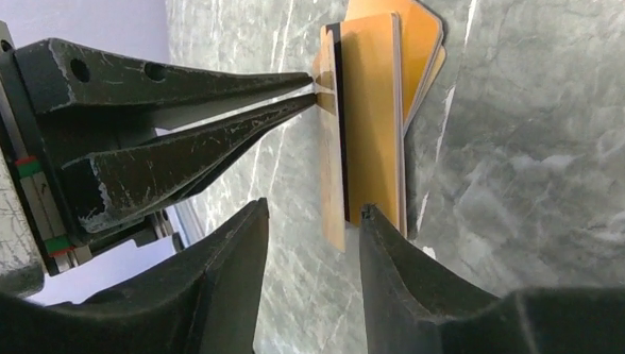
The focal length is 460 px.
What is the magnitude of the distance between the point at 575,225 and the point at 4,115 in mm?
161

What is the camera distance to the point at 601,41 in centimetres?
9.8

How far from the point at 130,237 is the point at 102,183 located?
63 millimetres

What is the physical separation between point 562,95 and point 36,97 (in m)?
0.143

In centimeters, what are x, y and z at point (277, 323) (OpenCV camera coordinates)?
(-2.5, 10.9, 35.0)

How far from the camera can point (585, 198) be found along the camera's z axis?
4.27 inches

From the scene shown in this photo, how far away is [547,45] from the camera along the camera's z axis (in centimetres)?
11.0

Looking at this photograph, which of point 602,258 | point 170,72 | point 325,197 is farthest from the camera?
point 325,197

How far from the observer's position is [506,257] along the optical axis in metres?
0.135

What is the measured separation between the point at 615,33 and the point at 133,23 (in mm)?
604

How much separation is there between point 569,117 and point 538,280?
0.151 ft

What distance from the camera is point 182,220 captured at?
0.668m

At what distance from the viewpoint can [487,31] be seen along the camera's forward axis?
0.415ft

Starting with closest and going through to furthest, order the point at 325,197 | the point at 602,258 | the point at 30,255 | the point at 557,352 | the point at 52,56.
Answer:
the point at 557,352 → the point at 30,255 → the point at 602,258 → the point at 52,56 → the point at 325,197

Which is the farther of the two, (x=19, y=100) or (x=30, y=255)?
(x=19, y=100)

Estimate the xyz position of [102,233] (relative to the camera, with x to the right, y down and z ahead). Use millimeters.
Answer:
(-64, 17, 144)

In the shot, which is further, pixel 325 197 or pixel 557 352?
pixel 325 197

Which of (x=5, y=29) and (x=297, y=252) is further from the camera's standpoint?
(x=297, y=252)

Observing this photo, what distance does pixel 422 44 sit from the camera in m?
0.147

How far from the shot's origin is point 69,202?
137 millimetres

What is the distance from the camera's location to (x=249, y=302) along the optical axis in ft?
0.373

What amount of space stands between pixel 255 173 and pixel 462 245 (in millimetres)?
212

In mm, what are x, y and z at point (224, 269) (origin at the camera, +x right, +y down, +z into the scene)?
(-17, 18, 90)
